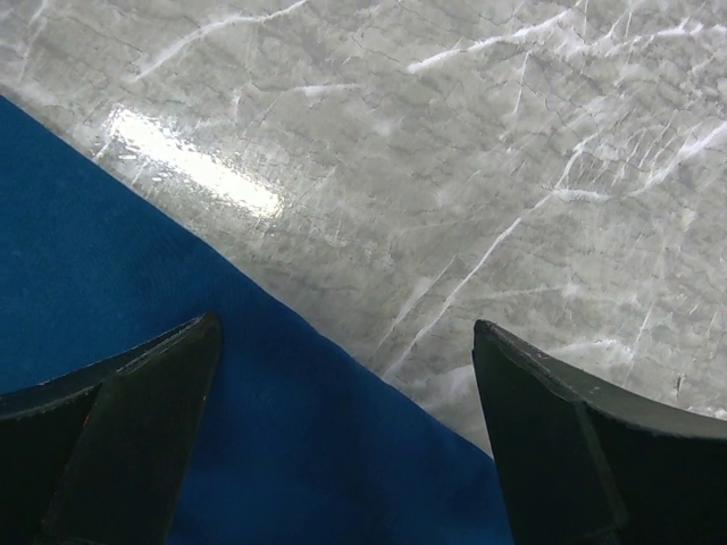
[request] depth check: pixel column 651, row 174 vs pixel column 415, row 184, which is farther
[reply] pixel column 651, row 174
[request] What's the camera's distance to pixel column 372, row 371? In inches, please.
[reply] 6.9 in
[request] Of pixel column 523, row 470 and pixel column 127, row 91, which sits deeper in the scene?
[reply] pixel column 127, row 91
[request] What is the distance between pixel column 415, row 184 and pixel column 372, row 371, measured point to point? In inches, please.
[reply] 3.0 in
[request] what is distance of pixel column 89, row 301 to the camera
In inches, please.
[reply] 6.0 in
